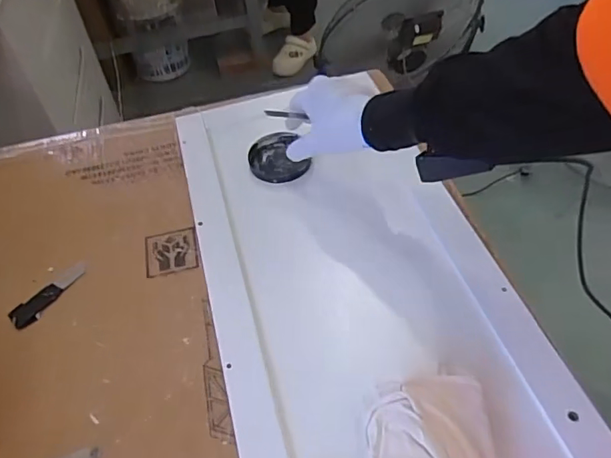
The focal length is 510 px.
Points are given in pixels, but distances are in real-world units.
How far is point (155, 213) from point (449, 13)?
1.336 m

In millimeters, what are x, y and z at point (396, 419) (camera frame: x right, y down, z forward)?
(71, 149, 407)

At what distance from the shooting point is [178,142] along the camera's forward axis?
0.708 metres

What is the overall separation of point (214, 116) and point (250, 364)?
0.393m

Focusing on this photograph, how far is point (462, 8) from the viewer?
1.618 m

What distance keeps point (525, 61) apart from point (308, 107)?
10.27 inches

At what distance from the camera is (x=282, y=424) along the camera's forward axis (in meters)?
0.443

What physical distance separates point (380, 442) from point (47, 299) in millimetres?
388

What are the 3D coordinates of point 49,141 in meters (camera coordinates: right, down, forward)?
(-0.377, -0.129, 0.730)

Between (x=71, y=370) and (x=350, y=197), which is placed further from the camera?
(x=350, y=197)

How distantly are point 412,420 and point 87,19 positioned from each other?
1810 mm

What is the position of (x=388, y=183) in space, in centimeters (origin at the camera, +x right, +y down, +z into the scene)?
(9.9, -5.5, 62.4)

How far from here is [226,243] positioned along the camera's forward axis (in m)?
0.584

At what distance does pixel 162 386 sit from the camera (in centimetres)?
49.3

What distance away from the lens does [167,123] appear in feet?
2.439

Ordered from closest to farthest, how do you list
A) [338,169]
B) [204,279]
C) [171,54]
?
[204,279] → [338,169] → [171,54]

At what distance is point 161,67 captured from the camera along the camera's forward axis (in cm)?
205.4

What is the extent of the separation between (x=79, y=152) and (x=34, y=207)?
4.52 inches

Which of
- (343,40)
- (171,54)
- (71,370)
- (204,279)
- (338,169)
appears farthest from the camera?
(171,54)

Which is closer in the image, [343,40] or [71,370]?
[71,370]

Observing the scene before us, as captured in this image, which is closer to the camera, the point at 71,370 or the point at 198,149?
the point at 71,370

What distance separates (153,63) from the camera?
2030 millimetres

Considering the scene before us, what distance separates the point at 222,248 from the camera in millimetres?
581
